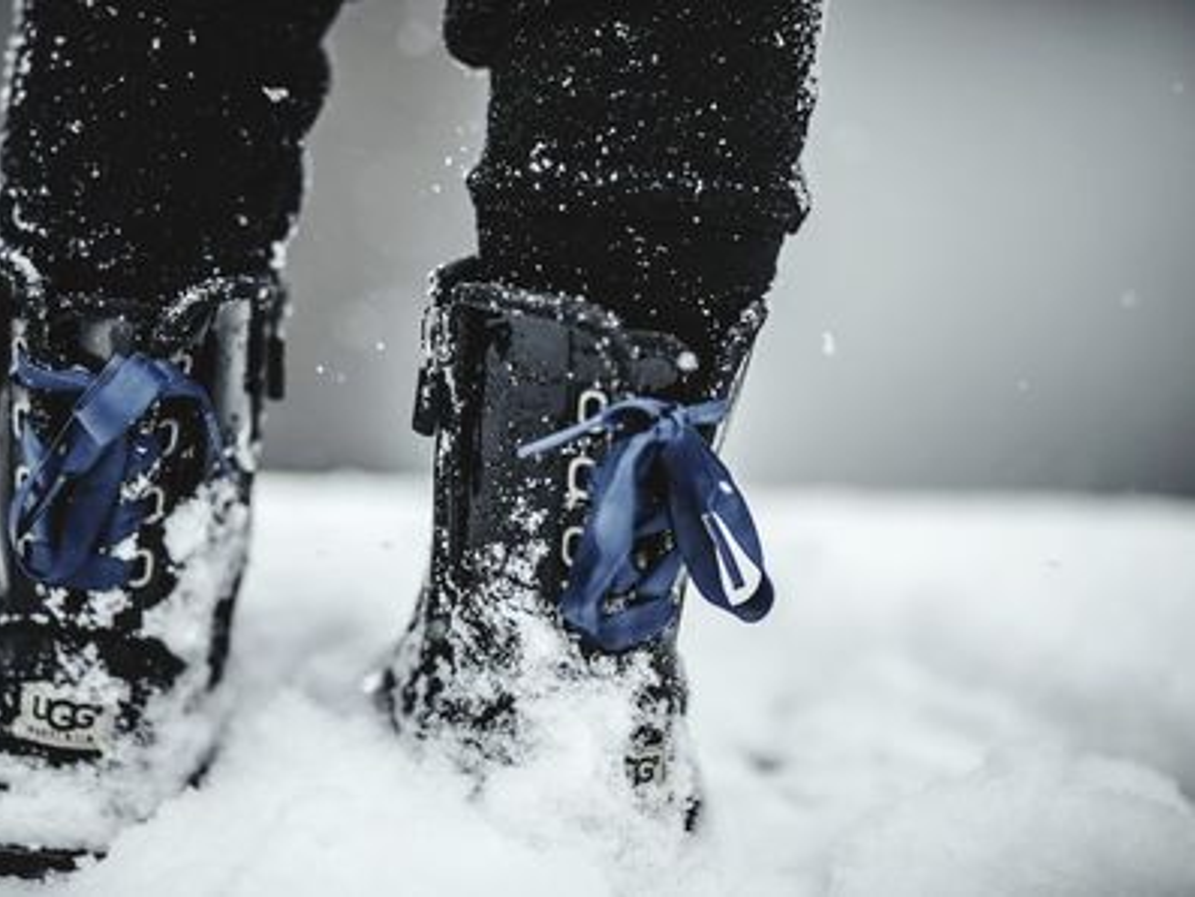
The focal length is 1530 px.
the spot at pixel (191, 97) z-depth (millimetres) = 613
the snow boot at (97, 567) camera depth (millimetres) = 597
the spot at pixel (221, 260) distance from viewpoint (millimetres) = 636
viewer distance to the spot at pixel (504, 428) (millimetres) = 585
